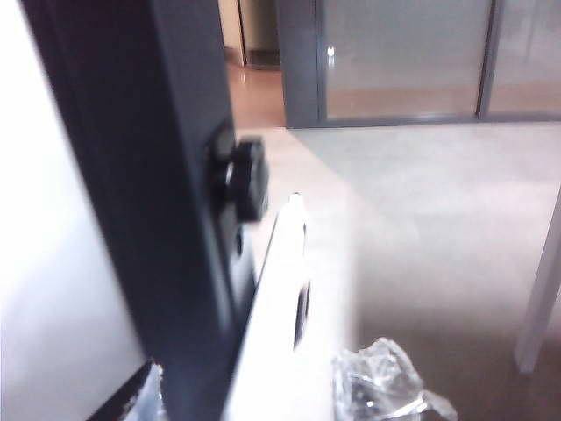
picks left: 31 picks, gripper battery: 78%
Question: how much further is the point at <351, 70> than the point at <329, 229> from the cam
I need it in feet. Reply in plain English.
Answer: The gap is 2.4 feet.

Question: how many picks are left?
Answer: There are 31 picks left.

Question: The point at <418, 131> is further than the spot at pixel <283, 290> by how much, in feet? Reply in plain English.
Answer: Around 7.7 feet, I think.

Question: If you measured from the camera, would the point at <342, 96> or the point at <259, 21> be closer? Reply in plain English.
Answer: The point at <342, 96> is closest.

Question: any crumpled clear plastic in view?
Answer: Yes, there's some crumpled clear plastic at the bottom of the view.

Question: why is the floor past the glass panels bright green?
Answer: It isn't green, it's orange-brown.

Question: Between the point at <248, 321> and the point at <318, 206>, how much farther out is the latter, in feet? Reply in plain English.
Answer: By about 5.4 feet.

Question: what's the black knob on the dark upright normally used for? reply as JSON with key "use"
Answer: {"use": "turning by hand to tighten or loosen something"}

